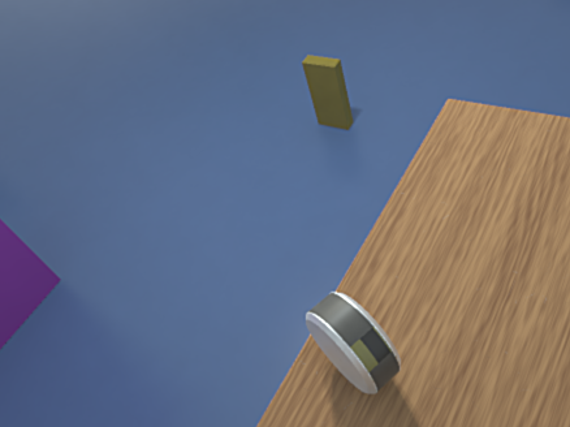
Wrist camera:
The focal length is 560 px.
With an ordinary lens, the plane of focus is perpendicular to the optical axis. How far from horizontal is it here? about 43°
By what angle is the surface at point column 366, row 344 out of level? about 37°
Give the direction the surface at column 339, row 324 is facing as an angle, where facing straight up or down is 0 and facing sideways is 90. about 3°
